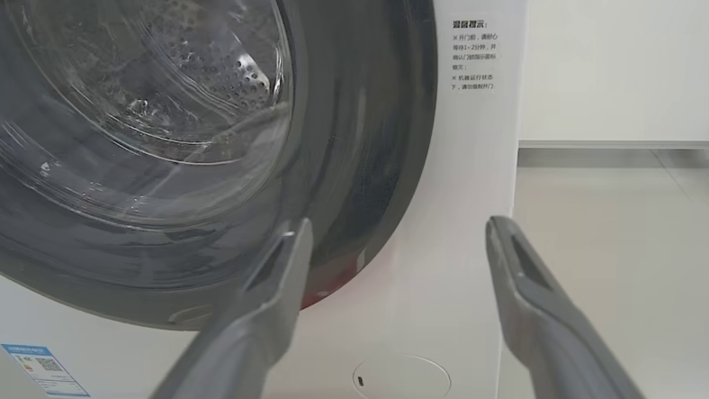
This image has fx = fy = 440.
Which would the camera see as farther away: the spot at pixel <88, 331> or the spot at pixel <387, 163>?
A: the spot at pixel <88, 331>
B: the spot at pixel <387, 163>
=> A
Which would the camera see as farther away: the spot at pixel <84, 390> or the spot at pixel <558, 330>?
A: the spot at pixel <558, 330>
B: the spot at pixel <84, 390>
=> B
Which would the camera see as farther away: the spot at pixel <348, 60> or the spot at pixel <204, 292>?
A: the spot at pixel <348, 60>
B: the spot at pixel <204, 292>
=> B
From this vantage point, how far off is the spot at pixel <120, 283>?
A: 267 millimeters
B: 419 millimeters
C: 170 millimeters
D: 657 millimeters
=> B
